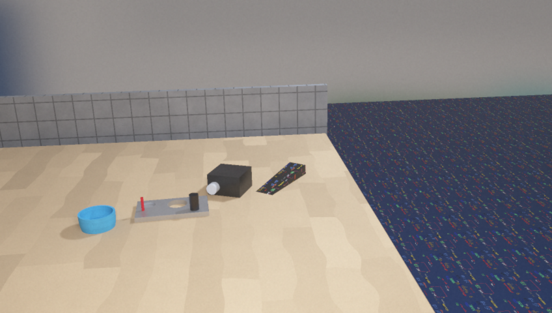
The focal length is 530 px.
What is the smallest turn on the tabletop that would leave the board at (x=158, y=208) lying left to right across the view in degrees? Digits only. 10
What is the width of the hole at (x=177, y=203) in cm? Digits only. 3.8
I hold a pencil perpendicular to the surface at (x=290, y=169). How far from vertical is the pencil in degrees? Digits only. 9
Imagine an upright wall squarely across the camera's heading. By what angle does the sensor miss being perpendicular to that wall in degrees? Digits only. 71
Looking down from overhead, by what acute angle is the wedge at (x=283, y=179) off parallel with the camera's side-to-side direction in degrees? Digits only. 58
